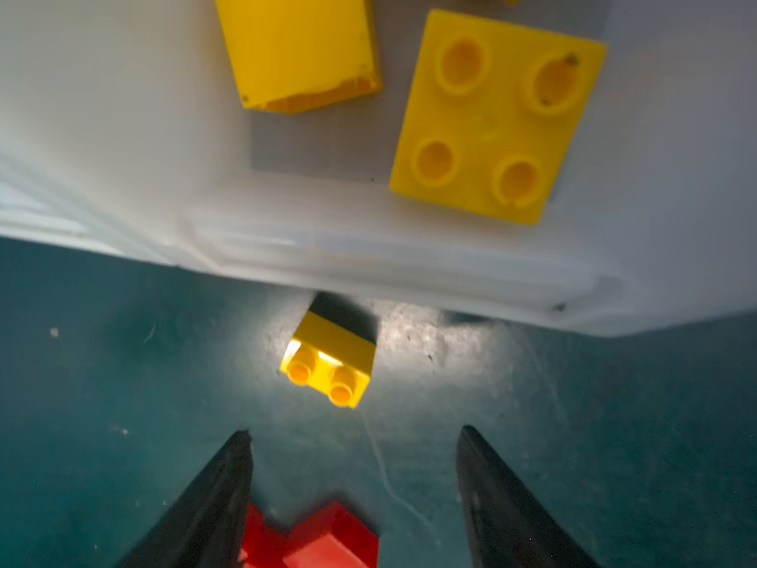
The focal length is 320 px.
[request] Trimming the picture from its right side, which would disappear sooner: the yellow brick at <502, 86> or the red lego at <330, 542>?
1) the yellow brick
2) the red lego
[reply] 1) the yellow brick
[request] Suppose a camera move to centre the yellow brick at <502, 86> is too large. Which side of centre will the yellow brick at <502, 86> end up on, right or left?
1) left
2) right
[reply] 1) left
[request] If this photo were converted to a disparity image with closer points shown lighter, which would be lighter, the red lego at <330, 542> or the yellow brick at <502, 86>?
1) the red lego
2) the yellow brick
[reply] 2) the yellow brick
